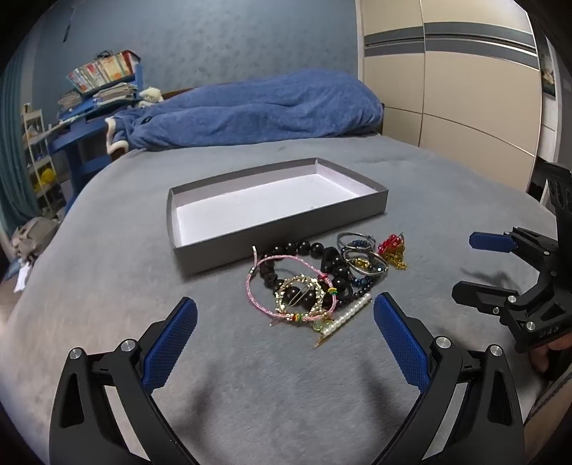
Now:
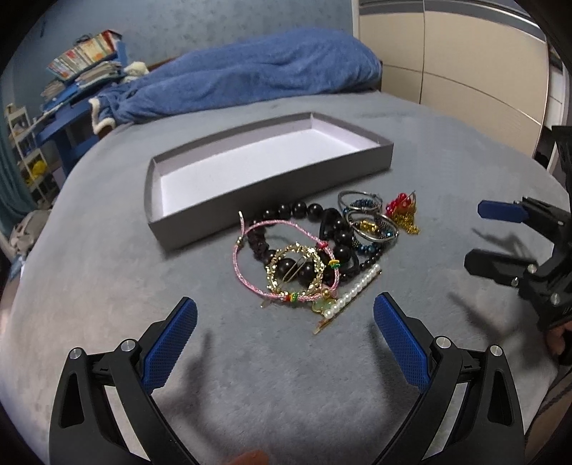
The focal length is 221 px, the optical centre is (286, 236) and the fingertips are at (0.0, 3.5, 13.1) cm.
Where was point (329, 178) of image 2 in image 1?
[330, 221]
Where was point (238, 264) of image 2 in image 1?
[251, 290]
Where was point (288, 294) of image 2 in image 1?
[293, 315]
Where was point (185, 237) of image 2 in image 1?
[203, 264]
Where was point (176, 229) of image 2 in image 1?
[196, 257]
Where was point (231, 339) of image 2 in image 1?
[243, 350]
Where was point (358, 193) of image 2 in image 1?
[354, 234]
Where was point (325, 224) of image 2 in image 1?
[325, 260]
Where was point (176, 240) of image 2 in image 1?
[196, 267]
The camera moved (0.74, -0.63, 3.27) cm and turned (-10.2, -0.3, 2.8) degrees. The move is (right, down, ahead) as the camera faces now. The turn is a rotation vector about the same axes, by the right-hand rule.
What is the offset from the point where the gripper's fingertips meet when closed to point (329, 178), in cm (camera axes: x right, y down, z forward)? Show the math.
In image 1: (330, 221)
Lens distortion: small
Without the rotation = (330, 221) rotated by (10.2, 0.3, -2.8) degrees = (331, 178)
Parallax in x = 331 - 329 = 2 px, too small to triangulate
Depth by eye ≈ 22.0 cm
Right of the camera ≈ 4.5 cm
Down from the camera ≈ -6.0 cm
Offset = (right, down, depth) - fingertips = (4.5, -6.0, 22.0) - (0.0, 3.5, 13.1) = (4.5, -9.5, 8.9) cm
Between the fingers? no
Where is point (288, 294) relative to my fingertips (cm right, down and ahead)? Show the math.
In image 1: (293, 315)
Lens distortion: too large to triangulate
Depth by eye ≈ 13.7 cm
Right of the camera = (x - centre x) * depth / focal length = (288 - 286) * 13.7 / 221 = 0.1 cm
Down from the camera = (y - centre y) * depth / focal length = (294 - 236) * 13.7 / 221 = 3.6 cm
Offset = (right, down, depth) - fingertips = (0.1, 3.6, 13.7) - (0.0, 3.5, 13.1) = (0.1, 0.1, 0.6) cm
Between the fingers? maybe
